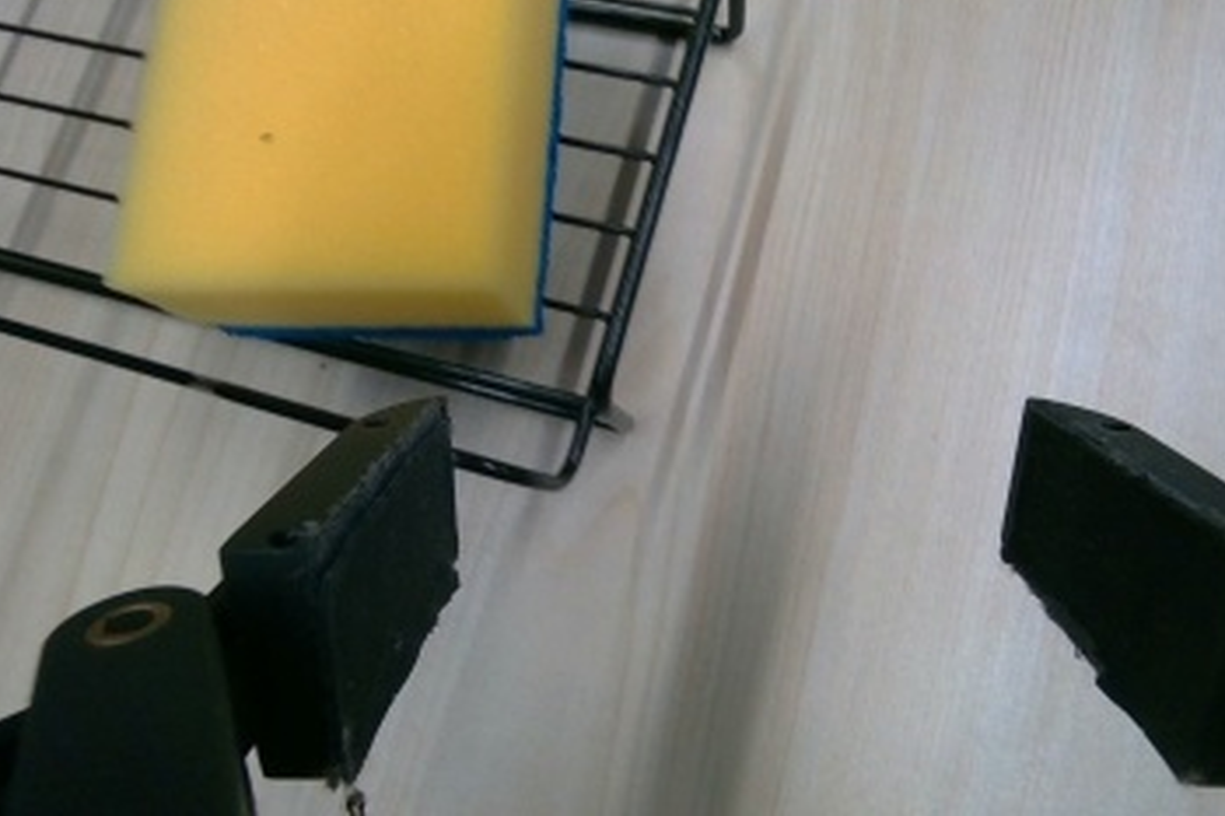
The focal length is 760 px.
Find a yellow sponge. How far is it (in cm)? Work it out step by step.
Position in the image: (337, 194)
Edges: (134, 152), (554, 152)
Apparent size = 554 - 134 = 420 px
Physical size ≈ 7.2 cm
Depth = focal length × physical size / apparent size = 760 × 7.2 / 420 = 13.0 cm
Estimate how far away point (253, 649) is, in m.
0.07
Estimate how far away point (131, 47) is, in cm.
21.9
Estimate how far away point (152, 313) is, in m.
0.20
